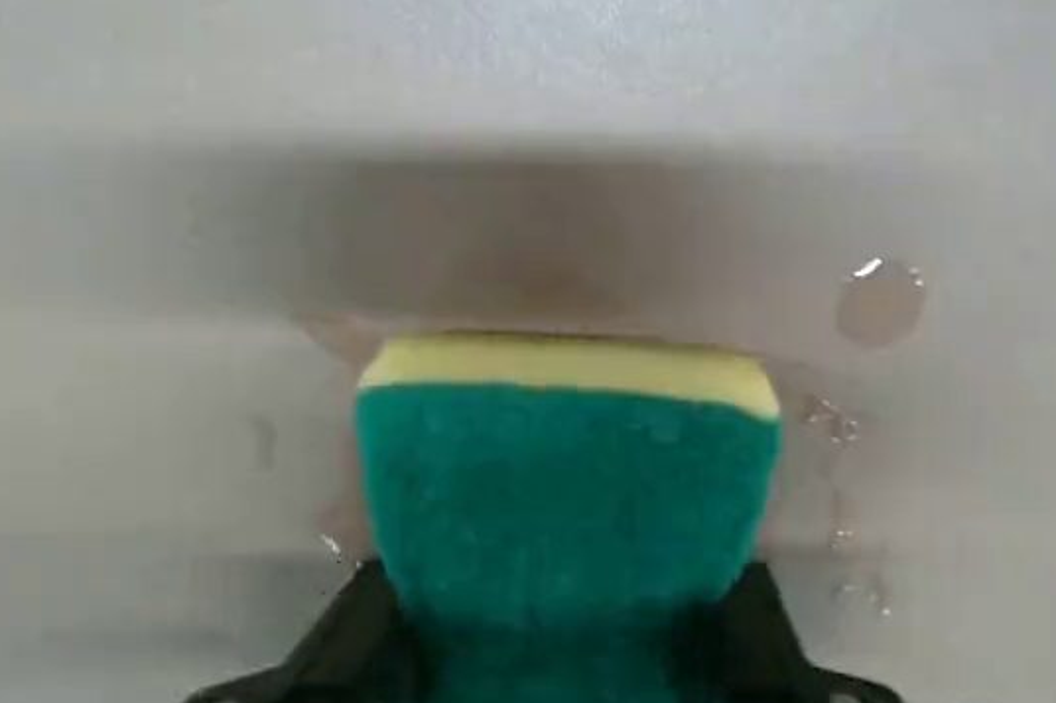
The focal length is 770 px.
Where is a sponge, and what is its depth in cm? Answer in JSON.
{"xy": [566, 489], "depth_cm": 11.9}
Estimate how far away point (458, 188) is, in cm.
13.8
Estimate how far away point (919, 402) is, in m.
0.154
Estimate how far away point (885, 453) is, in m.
0.158
